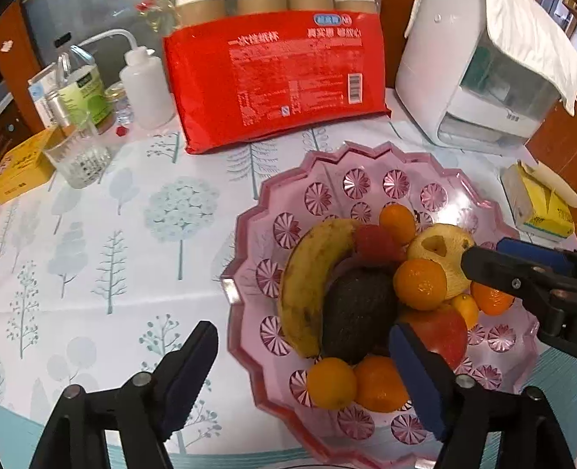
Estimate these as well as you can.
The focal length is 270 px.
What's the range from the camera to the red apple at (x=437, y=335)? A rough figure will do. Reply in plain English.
The red apple at (x=437, y=335) sits 16 centimeters from the camera.

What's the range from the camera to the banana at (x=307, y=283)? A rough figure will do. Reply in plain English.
The banana at (x=307, y=283) sits 18 centimeters from the camera.

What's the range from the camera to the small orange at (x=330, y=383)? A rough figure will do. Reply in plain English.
The small orange at (x=330, y=383) sits 14 centimeters from the camera.

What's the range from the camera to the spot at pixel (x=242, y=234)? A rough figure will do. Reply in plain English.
The spot at pixel (x=242, y=234) sits 19 centimeters from the camera.

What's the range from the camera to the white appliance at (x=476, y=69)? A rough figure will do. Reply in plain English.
The white appliance at (x=476, y=69) sits 22 centimeters from the camera.

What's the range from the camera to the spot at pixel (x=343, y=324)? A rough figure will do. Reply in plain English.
The spot at pixel (x=343, y=324) sits 17 centimeters from the camera.

